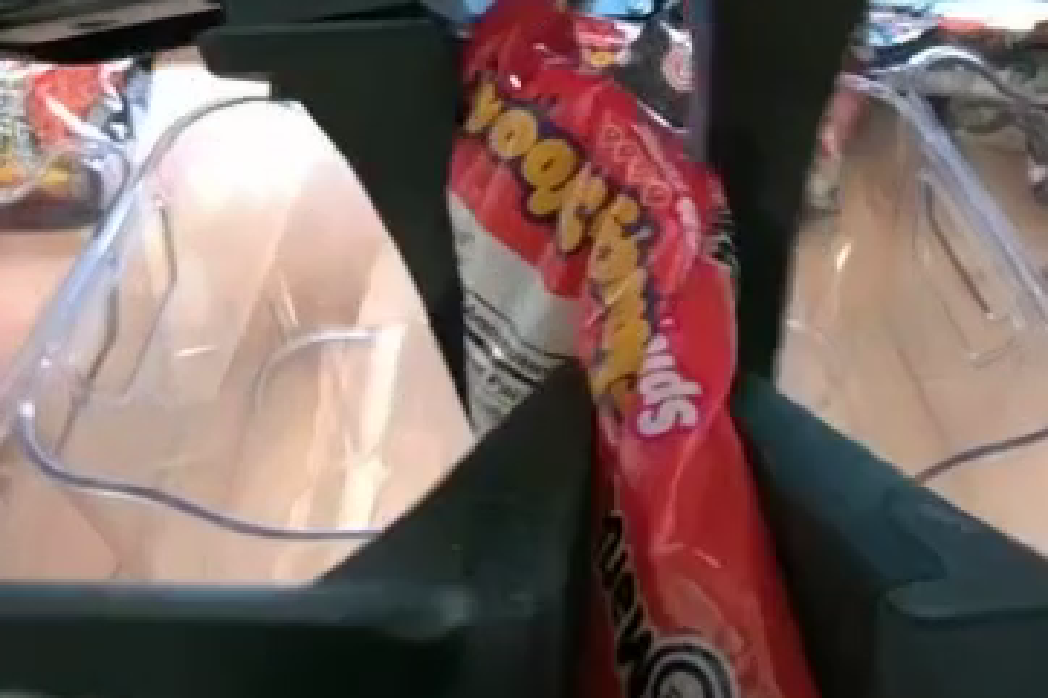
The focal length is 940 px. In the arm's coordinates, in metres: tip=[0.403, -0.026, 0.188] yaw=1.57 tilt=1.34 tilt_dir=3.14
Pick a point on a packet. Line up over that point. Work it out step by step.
Packet: at (589, 265)
Where the gripper would land: (639, 393)
Gap right in the picture ≈ -0.006 m
Gap up in the picture ≈ 0.006 m
Picture right, in the arm's axes = (cos(yaw), sin(yaw)) = (cos(1.57), sin(1.57)) = (0.001, 1.000)
Picture up, in the arm's axes = (-sin(yaw), cos(yaw)) = (-1.000, 0.001)
Move = gap right · picture right + gap up · picture up = -0.006 · (0.001, 1.000) + 0.006 · (-1.000, 0.001) = (-0.006, -0.006) m
New position = tip + move = (0.403, -0.026) + (-0.006, -0.006) = (0.397, -0.032) m
Length of the move = √((-0.006)² + (-0.006)²) = 0.008 m
Lined up before the move (within 0.02 m)? 0.008 < 0.02, so yes
